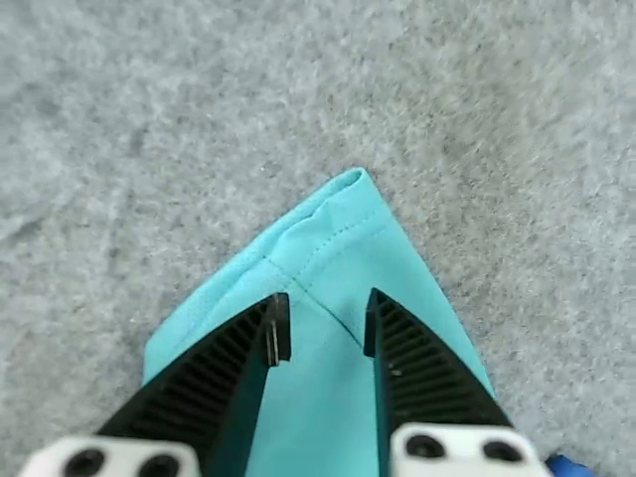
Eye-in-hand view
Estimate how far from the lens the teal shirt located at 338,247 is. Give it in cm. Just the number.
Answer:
14
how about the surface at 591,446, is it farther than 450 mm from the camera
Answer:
No
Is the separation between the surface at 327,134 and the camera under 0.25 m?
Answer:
Yes
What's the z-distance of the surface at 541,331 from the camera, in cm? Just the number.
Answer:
18
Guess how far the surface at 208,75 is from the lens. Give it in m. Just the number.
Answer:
0.12
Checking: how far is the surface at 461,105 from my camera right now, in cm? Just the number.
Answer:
14
